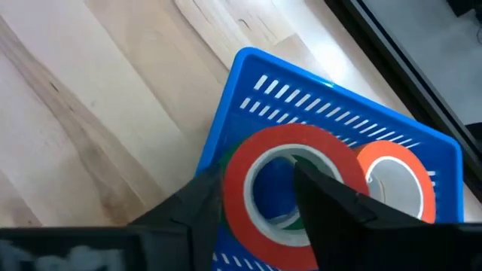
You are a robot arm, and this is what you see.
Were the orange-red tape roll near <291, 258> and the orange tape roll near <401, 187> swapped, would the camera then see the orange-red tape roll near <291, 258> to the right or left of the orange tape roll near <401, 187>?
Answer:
right
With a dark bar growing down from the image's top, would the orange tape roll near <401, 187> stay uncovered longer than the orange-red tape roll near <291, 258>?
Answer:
no
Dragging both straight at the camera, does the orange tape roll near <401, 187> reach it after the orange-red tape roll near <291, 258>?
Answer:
yes
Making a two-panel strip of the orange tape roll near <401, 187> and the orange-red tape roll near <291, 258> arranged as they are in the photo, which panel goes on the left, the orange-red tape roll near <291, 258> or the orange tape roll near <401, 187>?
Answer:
the orange-red tape roll
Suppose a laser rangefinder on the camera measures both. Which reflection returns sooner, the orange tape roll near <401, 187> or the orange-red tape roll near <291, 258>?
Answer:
the orange-red tape roll
